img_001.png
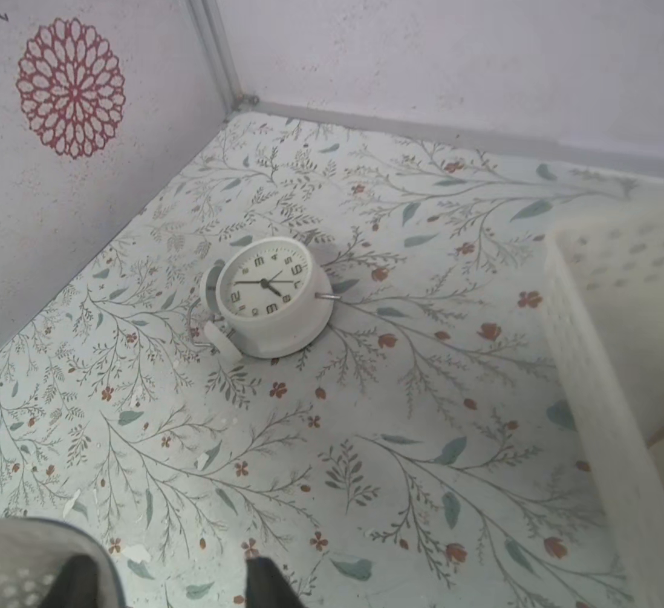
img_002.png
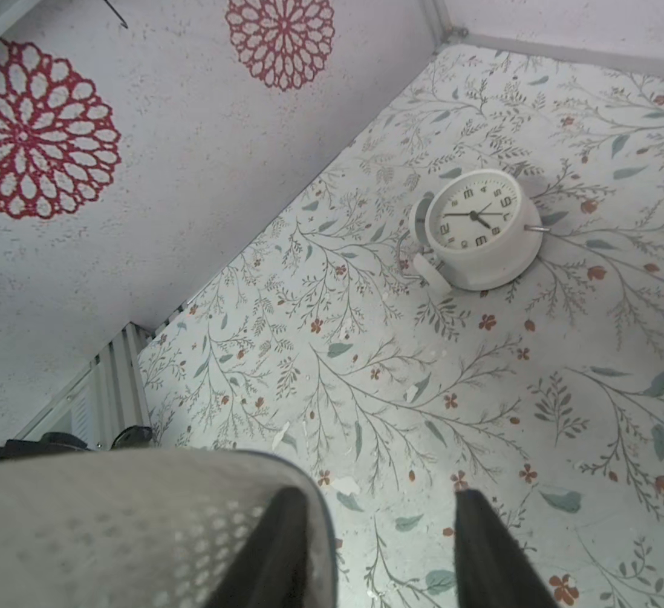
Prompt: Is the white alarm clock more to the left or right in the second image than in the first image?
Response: right

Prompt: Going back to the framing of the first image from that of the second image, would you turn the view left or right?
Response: right

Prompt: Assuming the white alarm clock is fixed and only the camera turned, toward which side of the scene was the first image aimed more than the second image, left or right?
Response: right

